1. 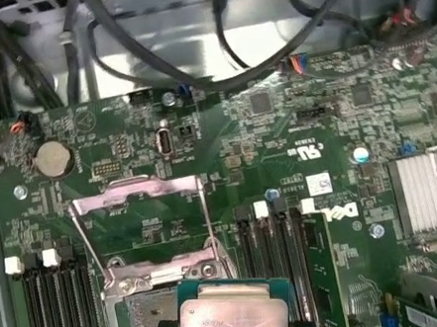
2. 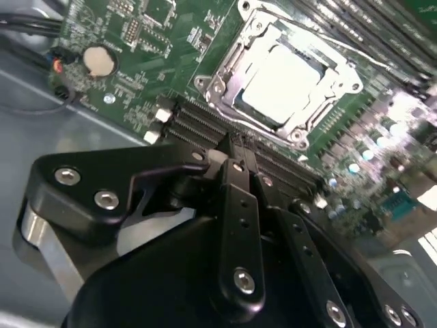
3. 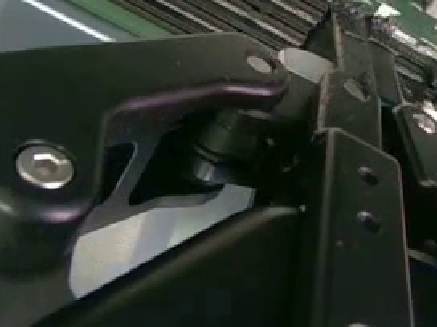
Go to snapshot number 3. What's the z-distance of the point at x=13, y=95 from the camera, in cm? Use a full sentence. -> The camera sees the point at x=13, y=95 at a depth of 8.0 centimeters.
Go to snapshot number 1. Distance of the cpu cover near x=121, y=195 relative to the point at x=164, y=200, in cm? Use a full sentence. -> As the crow flies, the point at x=164, y=200 to the cpu cover near x=121, y=195 is 2.5 centimeters.
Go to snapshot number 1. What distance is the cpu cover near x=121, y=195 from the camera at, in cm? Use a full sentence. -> The picture puts the cpu cover near x=121, y=195 at a depth of 22.3 centimeters.
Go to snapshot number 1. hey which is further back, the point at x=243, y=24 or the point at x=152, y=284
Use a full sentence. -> Of the point at x=243, y=24 and the point at x=152, y=284, the camera is farther from the point at x=243, y=24.
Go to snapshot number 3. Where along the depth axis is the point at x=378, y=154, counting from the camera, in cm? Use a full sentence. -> The depth at the point at x=378, y=154 is 9.8 centimeters.
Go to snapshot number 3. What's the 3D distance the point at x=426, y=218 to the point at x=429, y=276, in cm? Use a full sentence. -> A straight line from the point at x=426, y=218 to the point at x=429, y=276 would be 1.3 centimeters long.
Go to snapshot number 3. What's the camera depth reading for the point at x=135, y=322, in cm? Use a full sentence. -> The distance between the lens and the point at x=135, y=322 is 6.7 centimeters.
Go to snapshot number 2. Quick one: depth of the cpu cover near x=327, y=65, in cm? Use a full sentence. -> In camera coordinates, the cpu cover near x=327, y=65 has a depth of 17.9 centimeters.
